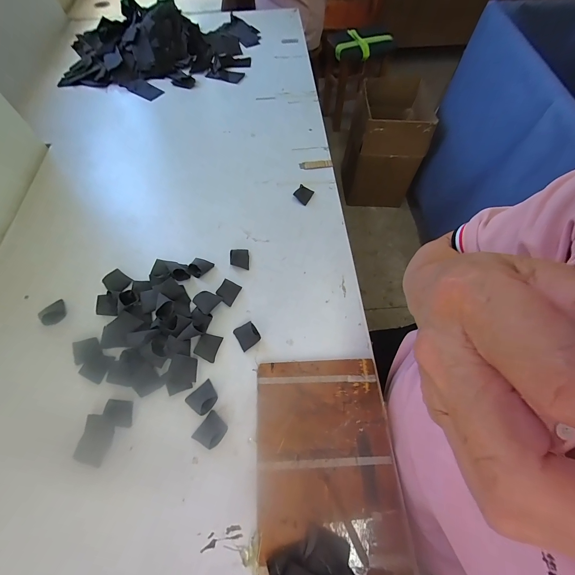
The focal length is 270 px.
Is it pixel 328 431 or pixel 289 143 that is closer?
pixel 328 431

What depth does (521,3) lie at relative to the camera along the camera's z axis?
998 mm

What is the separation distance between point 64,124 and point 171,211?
1.580 feet

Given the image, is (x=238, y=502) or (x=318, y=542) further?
(x=238, y=502)

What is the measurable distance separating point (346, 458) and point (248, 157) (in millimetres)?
659

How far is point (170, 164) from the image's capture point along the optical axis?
2.214 ft

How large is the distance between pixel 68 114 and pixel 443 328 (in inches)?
42.73

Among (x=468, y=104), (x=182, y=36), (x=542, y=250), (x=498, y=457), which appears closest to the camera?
(x=498, y=457)

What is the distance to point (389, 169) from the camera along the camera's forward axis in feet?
4.62

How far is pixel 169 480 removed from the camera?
375 millimetres

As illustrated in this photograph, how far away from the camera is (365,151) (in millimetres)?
1310

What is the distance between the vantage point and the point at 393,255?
1.53m

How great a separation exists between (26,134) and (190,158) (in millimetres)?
377

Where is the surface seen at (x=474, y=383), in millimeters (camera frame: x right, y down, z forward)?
(55, 28, 81)

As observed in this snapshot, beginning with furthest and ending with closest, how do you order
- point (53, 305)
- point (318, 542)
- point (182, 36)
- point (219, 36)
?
1. point (219, 36)
2. point (182, 36)
3. point (53, 305)
4. point (318, 542)

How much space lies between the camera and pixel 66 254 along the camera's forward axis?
547mm

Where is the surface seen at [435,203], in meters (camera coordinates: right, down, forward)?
(0.687, -0.389, 1.270)

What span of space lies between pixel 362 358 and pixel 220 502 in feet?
0.92

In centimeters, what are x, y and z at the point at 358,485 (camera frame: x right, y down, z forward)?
(9.2, 25.8, 35.8)

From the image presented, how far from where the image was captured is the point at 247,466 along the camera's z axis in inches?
14.70

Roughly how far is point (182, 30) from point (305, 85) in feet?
1.46

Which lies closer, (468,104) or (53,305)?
(53,305)

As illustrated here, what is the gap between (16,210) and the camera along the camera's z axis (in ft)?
1.98
